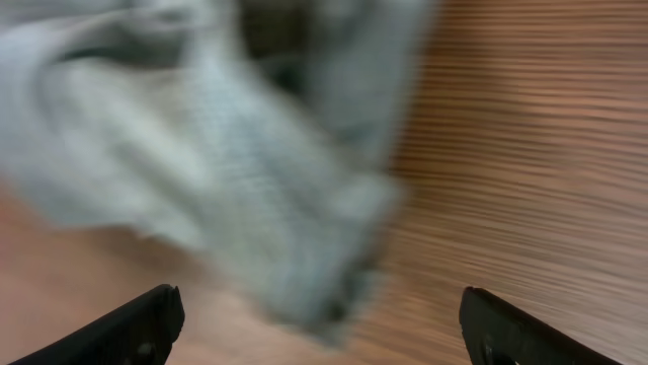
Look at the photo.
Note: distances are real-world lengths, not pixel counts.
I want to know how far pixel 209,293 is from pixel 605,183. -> 0.197 m
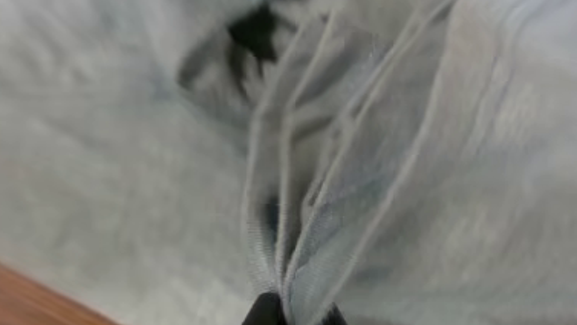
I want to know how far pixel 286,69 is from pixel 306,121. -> 0.018 m
